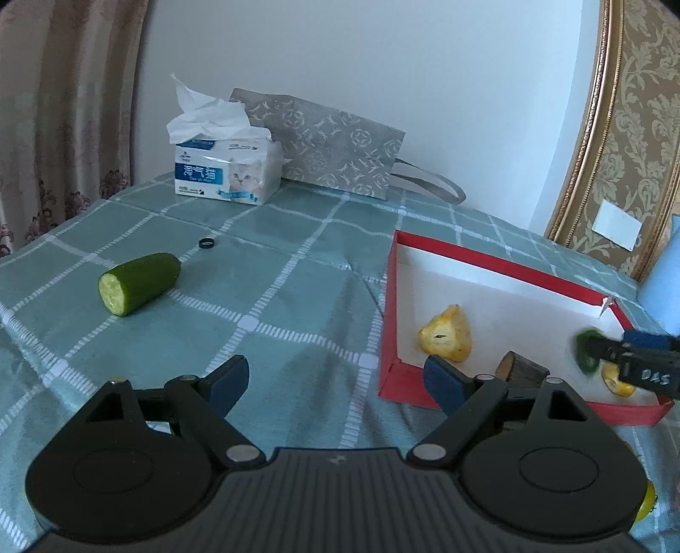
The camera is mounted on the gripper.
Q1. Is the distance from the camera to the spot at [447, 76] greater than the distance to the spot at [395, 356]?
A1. yep

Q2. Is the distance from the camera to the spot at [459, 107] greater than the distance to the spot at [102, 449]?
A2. yep

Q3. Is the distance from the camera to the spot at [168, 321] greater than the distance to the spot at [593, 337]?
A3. nope

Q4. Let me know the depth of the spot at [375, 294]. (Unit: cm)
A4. 27.5cm

